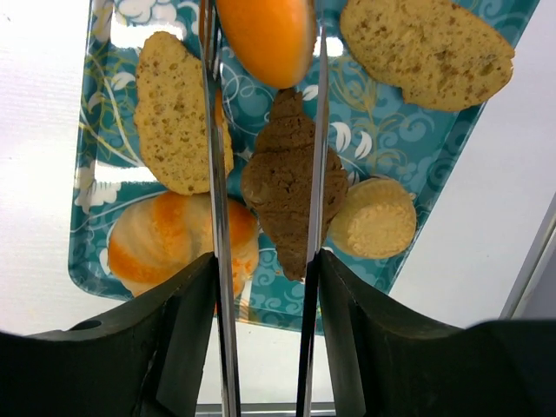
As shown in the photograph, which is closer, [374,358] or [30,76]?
[374,358]

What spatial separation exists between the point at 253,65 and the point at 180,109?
57 mm

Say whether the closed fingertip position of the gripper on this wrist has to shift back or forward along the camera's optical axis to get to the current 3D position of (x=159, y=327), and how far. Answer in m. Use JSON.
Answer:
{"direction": "back", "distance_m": 0.071}

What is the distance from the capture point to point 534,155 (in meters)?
0.279

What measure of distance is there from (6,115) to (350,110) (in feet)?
0.769

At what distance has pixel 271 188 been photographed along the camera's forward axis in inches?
8.48

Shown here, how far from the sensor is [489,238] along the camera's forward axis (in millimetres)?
309

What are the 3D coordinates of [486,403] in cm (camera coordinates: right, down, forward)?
(2.0, 1.9, 3.3)

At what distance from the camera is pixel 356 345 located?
72 mm

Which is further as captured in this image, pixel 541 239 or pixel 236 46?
pixel 541 239

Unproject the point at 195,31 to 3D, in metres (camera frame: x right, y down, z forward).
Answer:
(-0.053, -0.113, 0.215)

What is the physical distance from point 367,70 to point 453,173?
0.372 ft

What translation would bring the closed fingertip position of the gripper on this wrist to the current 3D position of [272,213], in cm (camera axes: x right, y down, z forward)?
(0.1, -1.8, 7.0)

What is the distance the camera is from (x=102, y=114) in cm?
23.1

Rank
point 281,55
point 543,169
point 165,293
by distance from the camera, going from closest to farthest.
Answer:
point 165,293
point 281,55
point 543,169

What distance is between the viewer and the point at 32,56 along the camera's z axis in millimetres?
215

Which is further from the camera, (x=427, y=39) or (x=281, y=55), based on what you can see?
(x=427, y=39)

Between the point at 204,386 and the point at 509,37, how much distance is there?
401mm

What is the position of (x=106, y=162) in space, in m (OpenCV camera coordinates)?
(-0.124, -0.035, 0.245)

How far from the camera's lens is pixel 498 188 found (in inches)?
11.36

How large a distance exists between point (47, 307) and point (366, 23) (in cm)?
33.1

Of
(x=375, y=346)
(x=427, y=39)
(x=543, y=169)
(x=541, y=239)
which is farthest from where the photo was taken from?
(x=541, y=239)

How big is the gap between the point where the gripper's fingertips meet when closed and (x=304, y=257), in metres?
0.073

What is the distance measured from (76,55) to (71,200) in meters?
0.097

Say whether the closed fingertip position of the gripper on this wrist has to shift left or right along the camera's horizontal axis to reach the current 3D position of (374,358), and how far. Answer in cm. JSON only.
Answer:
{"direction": "right", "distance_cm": 2.2}

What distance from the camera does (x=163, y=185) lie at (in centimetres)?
23.0

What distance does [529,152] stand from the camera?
27.7 cm
